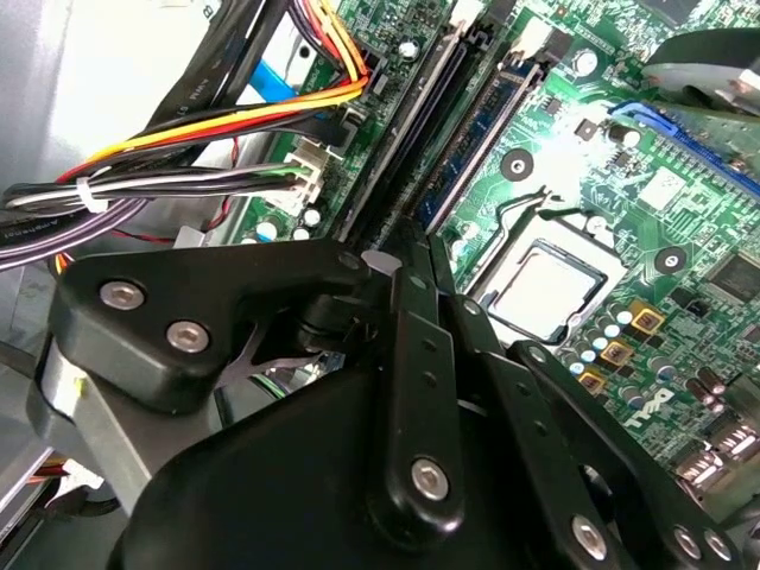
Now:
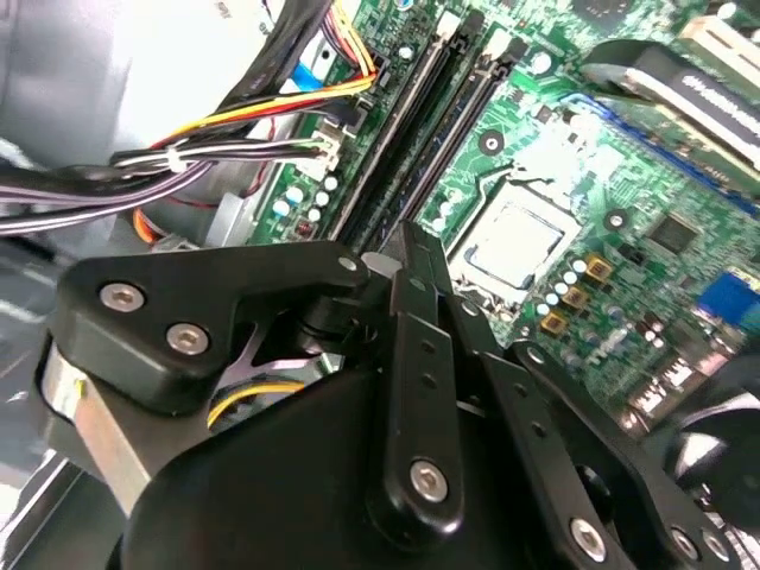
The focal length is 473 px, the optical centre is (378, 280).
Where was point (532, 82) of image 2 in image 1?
[572, 88]
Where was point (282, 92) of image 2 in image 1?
[239, 103]
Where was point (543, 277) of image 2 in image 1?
[576, 328]
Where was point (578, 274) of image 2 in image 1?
[622, 326]
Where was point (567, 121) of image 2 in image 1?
[615, 138]
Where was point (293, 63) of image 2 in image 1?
[250, 64]
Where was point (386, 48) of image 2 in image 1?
[382, 43]
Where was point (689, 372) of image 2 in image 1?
[752, 440]
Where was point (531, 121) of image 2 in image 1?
[569, 138]
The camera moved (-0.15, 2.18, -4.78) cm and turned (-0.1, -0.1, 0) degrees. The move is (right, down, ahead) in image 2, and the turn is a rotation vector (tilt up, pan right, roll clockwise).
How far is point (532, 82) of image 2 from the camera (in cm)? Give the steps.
In image 1: (572, 88)
Lens distortion: small
Without the rotation = (572, 88) rotated by (0.1, 0.1, 0) degrees = (573, 87)
Disparity in x = 573 - 532 = 41 px
Pixels from centre = 573 - 378 = 195 px
Depth = (focal length * move right - pixels from centre * move ahead) / disparity = (473 * (-0.15) - 195 * (-4.78)) / 41 = (-70.95 - (-932.1)) / 41 = 861.15 / 41 = 21.0 cm
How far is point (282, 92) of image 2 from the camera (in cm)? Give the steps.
In image 1: (239, 103)
Lens distortion: small
Without the rotation = (239, 103) rotated by (0.1, 0.1, 0) degrees = (240, 102)
Disparity in x = 240 - 282 = -42 px
Pixels from centre = 240 - 378 = -138 px
Depth = (focal length * move right - pixels from centre * move ahead) / disparity = (473 * (-0.15) - (-138) * (-4.78)) / (-42) = (-70.95 - 659.64) / (-42) = -730.59 / (-42) = 17.4 cm
